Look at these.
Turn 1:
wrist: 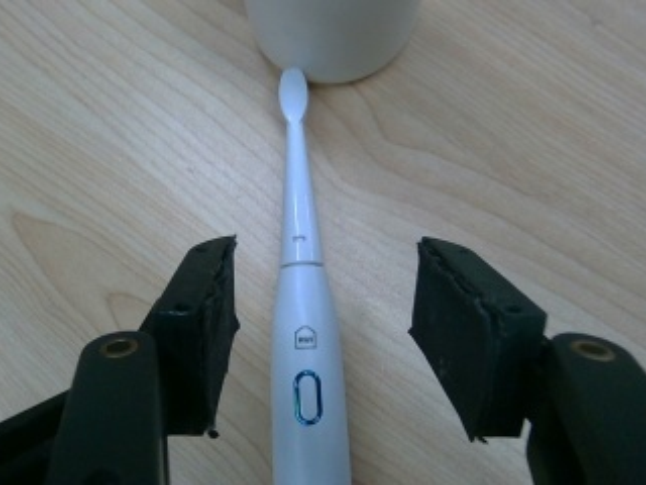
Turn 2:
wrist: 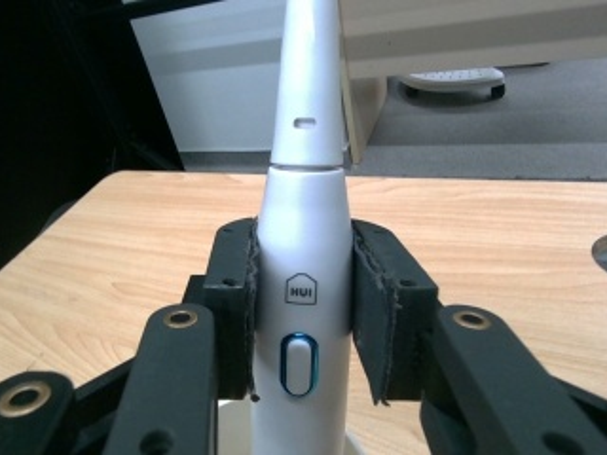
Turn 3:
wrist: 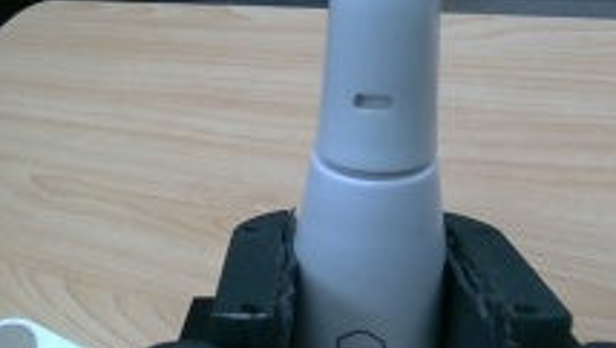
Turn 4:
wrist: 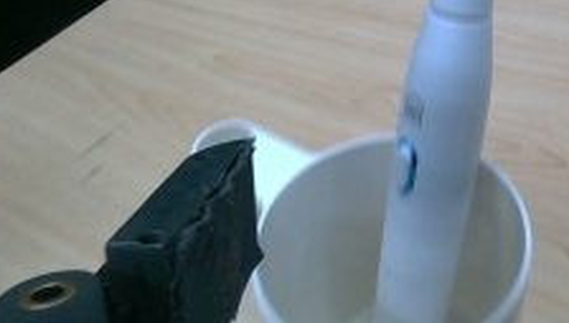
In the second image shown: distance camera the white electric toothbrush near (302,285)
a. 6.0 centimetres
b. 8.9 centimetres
b
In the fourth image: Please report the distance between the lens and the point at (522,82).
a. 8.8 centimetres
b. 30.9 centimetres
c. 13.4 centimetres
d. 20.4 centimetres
b
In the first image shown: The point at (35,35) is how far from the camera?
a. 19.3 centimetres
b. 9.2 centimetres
a
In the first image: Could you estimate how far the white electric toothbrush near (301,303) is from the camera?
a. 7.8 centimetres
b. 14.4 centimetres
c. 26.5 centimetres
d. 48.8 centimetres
b
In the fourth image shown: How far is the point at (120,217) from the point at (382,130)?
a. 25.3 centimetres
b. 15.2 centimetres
b
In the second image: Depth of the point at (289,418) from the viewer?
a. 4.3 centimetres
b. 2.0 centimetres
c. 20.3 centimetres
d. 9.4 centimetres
d
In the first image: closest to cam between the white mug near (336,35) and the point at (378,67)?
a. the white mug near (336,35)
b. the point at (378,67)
a
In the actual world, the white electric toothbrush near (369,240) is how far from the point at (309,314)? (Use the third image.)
1.5 centimetres
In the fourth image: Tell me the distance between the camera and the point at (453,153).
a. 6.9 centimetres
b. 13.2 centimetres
b
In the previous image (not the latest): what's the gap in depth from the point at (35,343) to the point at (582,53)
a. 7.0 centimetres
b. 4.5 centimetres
a
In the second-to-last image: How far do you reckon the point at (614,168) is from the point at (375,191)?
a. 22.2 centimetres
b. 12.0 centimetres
a
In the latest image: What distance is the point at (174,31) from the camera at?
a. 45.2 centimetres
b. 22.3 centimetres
a
